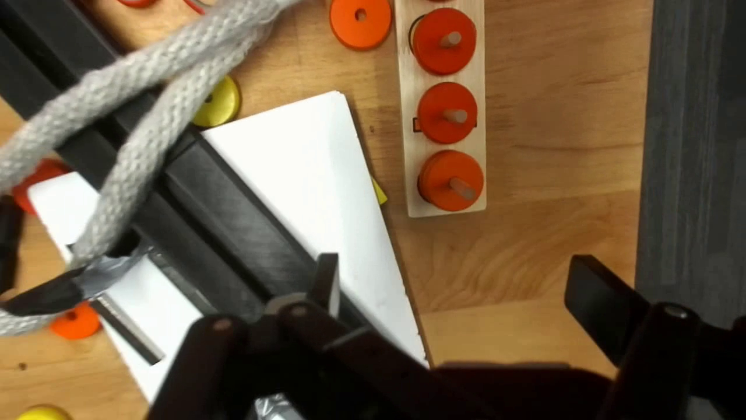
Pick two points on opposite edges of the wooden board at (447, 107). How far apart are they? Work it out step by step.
Physical size ≈ 5.4 cm
Endpoints: (401, 109), (485, 107)
Size in pixels = √((485 − 401)² + (109 − 107)²) = 84 px
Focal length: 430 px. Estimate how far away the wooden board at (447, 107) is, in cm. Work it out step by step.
Distance from the camera = focal length × physical size ÷ size in pixels = 430 × 5.4 ÷ 84 = 27.6 cm
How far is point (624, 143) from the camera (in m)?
0.295
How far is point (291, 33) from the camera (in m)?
0.259
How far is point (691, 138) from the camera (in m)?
1.245
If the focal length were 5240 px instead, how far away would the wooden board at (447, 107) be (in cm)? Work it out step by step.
Distance from the camera = focal length × physical size ÷ size in pixels = 5240 × 5.4 ÷ 84 = 336.9 cm
